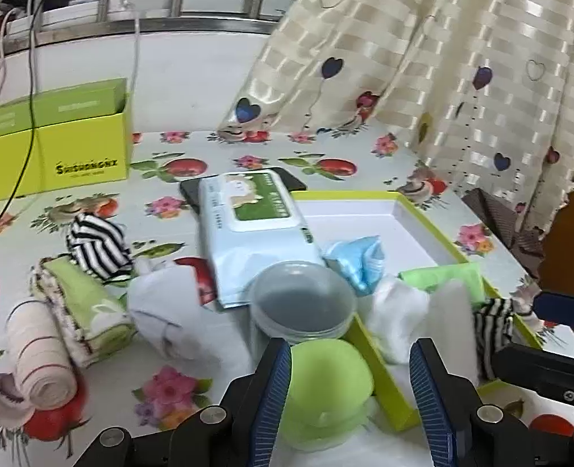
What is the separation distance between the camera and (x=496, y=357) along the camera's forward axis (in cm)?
12.2

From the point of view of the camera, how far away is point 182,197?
0.44 m

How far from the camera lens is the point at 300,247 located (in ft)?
0.92

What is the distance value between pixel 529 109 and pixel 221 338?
83.6 centimetres

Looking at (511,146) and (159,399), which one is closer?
(159,399)

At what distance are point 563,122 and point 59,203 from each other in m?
1.08

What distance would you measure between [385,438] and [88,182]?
477 millimetres

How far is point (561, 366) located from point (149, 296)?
0.24 meters

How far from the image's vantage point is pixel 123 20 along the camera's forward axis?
1.599ft

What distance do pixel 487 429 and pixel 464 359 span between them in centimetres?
18.3

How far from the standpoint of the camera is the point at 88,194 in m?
0.42

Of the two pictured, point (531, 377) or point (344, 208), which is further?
point (344, 208)

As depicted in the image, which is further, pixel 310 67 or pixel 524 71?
pixel 524 71

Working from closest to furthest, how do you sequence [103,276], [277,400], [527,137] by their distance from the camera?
[277,400], [103,276], [527,137]

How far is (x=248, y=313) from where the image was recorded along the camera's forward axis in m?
0.29

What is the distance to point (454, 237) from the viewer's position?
42.6 cm

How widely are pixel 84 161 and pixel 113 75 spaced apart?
0.21 meters

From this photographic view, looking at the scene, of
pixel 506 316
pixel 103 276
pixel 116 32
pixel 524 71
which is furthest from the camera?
pixel 524 71

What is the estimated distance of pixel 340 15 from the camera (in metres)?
0.52

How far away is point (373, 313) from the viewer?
232 mm

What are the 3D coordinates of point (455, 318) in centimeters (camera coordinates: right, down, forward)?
(13.0, 6.6, 24.4)

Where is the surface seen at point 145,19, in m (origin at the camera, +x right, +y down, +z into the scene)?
(-0.265, -0.374, 0.497)

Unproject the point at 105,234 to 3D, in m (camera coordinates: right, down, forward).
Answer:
(-0.153, -0.002, 0.265)
